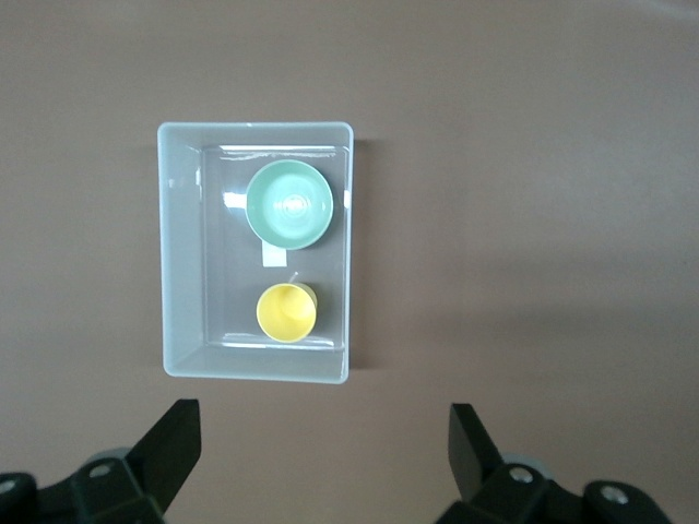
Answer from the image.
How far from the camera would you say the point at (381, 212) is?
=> approx. 605 mm
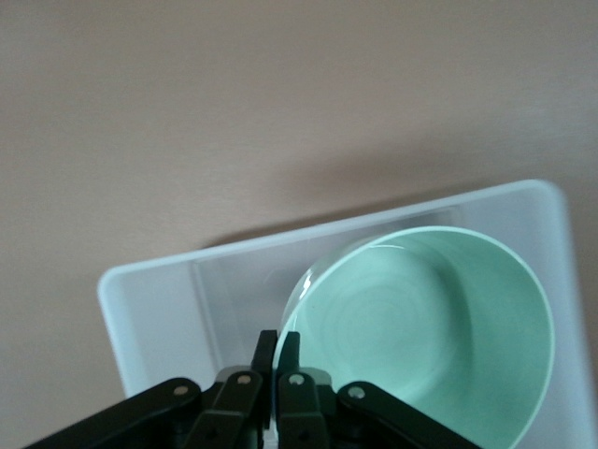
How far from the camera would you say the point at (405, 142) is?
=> approx. 271 mm
